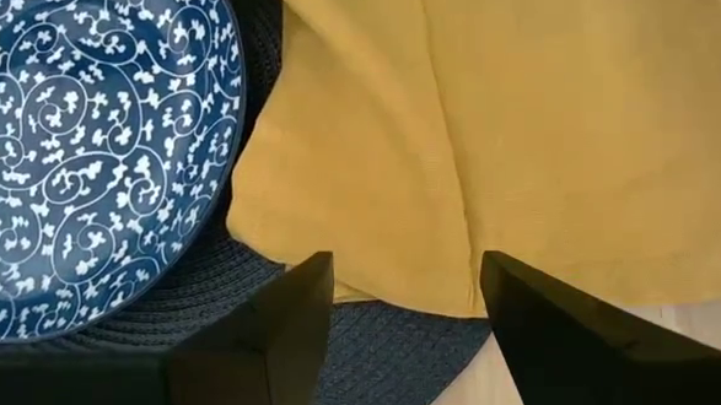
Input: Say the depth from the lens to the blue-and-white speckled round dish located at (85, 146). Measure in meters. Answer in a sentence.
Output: Measured from the camera, the blue-and-white speckled round dish located at (85, 146) is 0.197 m away.
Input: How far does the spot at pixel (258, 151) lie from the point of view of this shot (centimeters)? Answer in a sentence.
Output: The depth of the spot at pixel (258, 151) is 18.2 cm.
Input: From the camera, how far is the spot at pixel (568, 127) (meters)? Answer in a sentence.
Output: The spot at pixel (568, 127) sits 0.172 m from the camera.
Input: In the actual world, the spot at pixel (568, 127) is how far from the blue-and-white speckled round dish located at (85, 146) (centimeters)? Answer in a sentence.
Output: As the crow flies, the spot at pixel (568, 127) to the blue-and-white speckled round dish located at (85, 146) is 22.9 cm.
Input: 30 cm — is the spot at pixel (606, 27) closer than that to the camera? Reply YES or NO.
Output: YES
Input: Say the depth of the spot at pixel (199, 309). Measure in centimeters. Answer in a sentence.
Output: Along the camera's viewing axis, the spot at pixel (199, 309) is 18.5 cm out.
